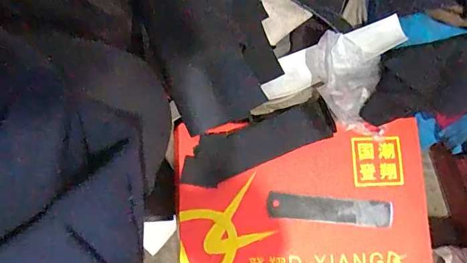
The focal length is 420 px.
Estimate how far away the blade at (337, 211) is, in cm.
53.6
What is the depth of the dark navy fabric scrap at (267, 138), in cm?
54.4
